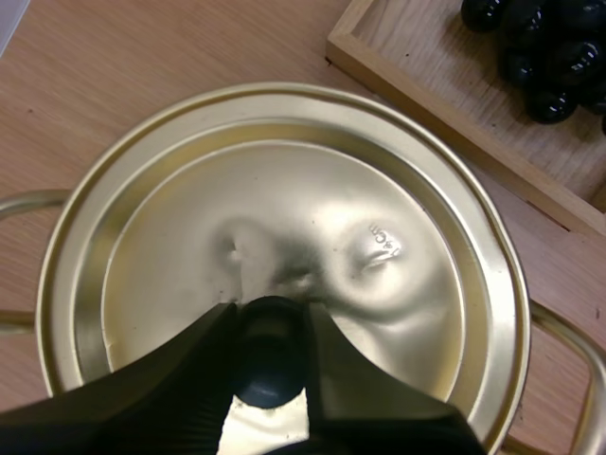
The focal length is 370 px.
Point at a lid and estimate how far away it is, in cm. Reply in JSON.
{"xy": [304, 193], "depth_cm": 13.2}
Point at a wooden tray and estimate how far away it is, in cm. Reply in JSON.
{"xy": [409, 49], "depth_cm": 18.0}
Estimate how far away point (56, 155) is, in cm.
20.3
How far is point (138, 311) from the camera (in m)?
0.14
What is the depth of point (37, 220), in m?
0.21
